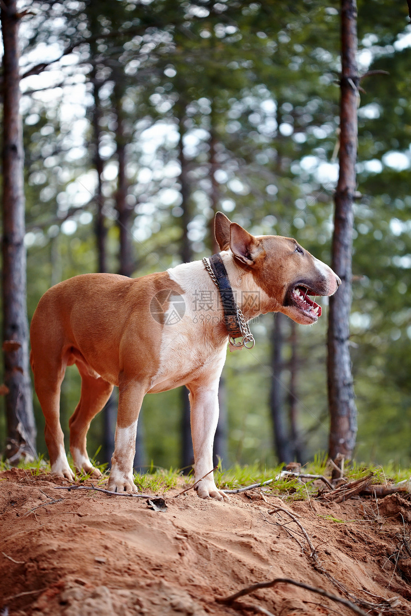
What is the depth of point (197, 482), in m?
4.330
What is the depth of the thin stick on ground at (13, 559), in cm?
289.3
